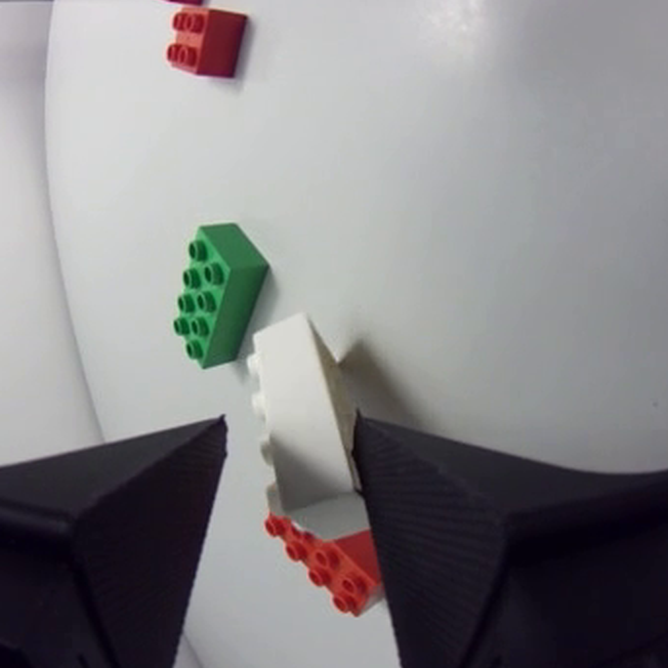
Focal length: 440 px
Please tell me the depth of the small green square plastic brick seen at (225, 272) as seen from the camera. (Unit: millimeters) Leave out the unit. 176
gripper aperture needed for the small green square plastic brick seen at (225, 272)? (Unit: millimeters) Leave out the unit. 33
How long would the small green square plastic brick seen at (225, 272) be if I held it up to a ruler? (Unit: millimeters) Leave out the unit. 64
